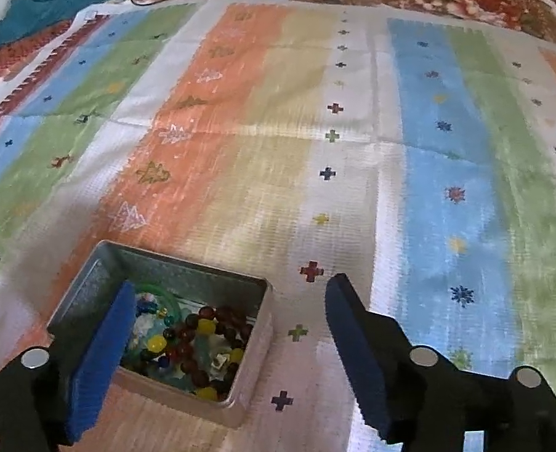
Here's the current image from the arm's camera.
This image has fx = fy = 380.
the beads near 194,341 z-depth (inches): 10.8
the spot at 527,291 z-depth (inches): 11.8
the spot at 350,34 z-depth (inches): 23.0
